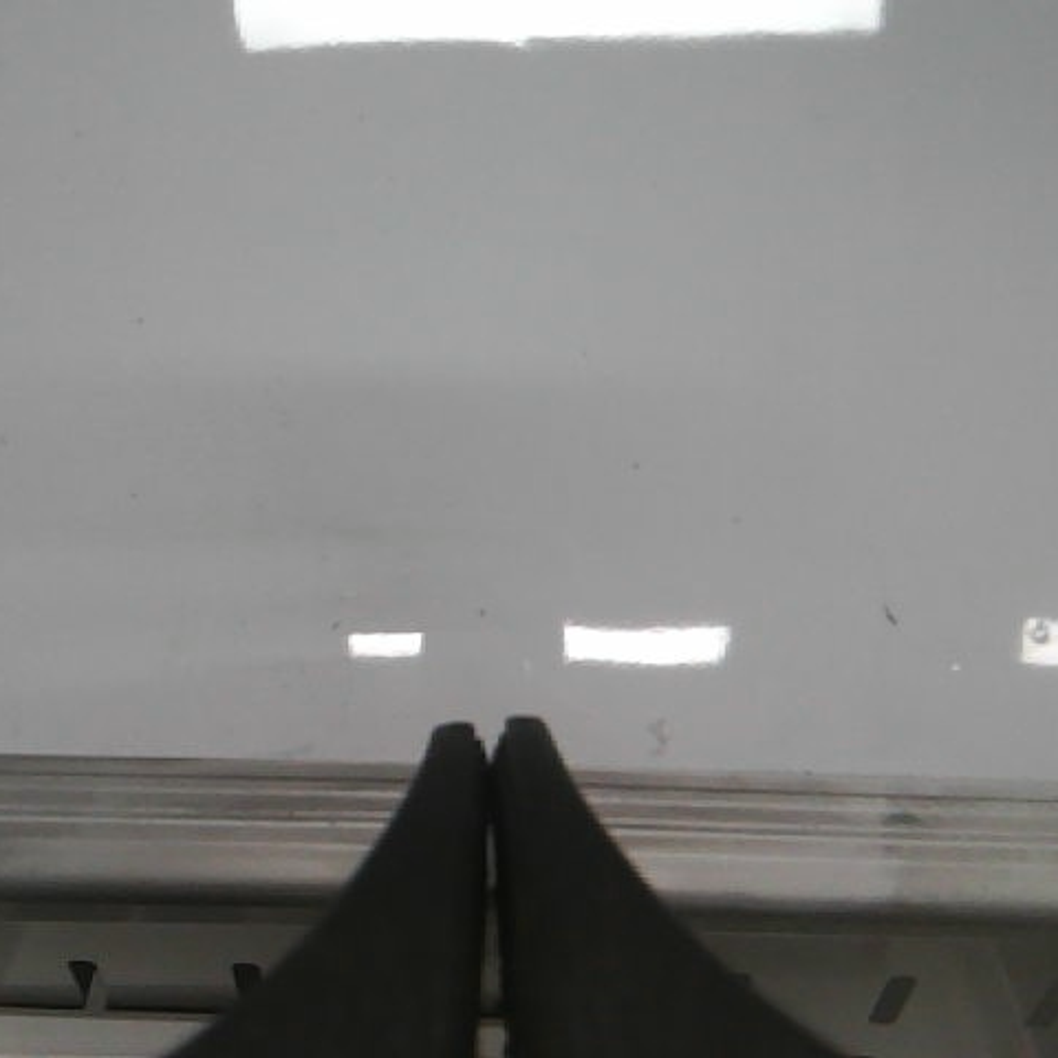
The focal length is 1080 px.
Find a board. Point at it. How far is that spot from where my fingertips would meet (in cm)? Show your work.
Where the fingertips would meet: pixel (495, 798), depth ~ 11.7 cm
Board: pixel (481, 373), depth ~ 16.8 cm
Forward = object depth - fingertip depth = 16.8 - 11.7 = 5.1 cm
Right of the fingertips ~ -0.2 cm
Down from the fingertips ~ -5.3 cm
Distance = sqrt(forward**2 + right**2 + down**2) = sqrt(5.1**2 + (-0.2)**2 + (-5.3)**2) = 7.4 cm
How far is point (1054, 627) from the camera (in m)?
0.167
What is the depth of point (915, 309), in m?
0.169
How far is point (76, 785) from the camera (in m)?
0.162
